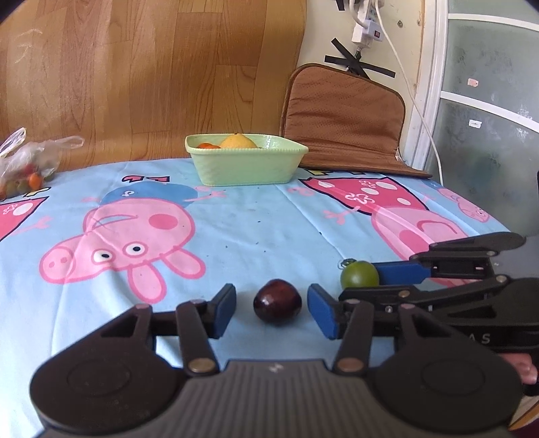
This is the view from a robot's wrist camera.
In this photo, of the dark red fruit located at (277, 302) and the brown cushion, the more distant one is the brown cushion.
A gripper closing on the dark red fruit located at (277, 302) needs an opening of about 1 inch.
The distance from the camera to the yellow fruit located at (238, 142) comes out to 13 inches.
Between the power strip and the pale green bowl, the one more in the foreground is the pale green bowl.
